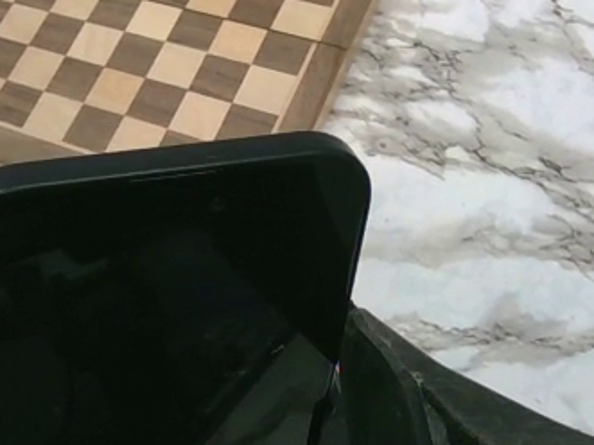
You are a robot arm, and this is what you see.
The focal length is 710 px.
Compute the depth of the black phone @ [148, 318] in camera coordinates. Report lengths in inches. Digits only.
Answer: 5.0
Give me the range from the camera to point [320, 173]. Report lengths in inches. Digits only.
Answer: 4.7
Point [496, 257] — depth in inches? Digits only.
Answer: 16.0
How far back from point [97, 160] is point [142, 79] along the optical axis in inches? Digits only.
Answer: 13.2
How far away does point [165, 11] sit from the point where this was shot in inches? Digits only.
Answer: 18.4
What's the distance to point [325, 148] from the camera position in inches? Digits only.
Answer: 4.7
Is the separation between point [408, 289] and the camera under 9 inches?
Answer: No
